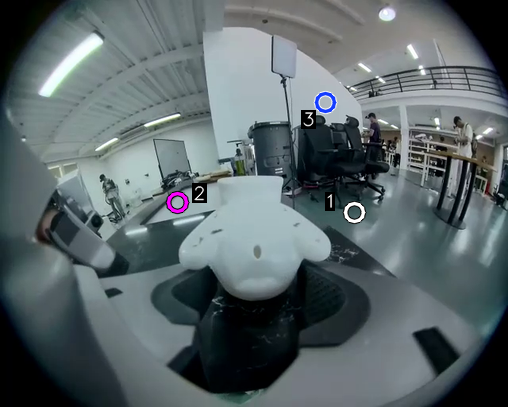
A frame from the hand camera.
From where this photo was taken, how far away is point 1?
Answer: around 113.1 cm
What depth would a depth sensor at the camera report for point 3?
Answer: around 213.0 cm
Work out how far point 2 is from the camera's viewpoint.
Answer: around 50.8 cm
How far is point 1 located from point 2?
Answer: around 163.4 cm
